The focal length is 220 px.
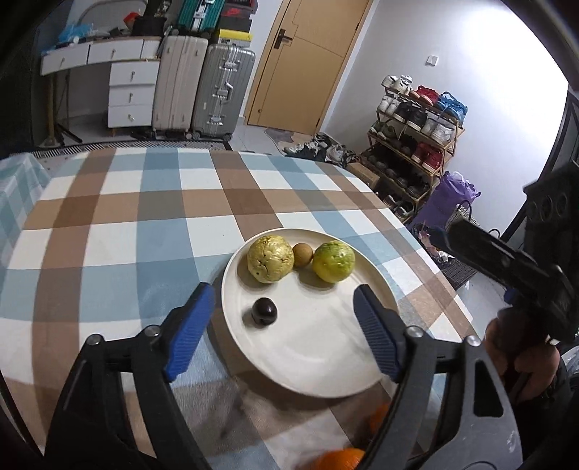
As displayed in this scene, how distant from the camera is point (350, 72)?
2.46 m

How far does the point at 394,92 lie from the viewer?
1.57 m

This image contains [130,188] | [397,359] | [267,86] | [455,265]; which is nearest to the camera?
[397,359]

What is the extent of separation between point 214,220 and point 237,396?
9.58 inches

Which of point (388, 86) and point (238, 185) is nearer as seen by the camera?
point (238, 185)

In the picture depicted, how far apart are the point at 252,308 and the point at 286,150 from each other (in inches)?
82.09

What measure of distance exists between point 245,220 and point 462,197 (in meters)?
1.54

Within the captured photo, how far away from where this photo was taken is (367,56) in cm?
214.5

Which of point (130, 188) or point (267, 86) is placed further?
point (267, 86)

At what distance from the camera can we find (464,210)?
100.2 centimetres

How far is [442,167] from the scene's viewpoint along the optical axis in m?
1.44

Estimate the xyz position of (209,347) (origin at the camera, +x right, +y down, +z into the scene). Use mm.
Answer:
(-73, 119, 187)

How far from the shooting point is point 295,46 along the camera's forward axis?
2020 mm

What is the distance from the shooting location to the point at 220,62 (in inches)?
58.62

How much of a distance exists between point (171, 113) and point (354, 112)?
7.081 ft

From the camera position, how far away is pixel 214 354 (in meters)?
0.18

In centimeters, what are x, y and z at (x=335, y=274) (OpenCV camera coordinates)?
(6.5, 6.0, 27.0)
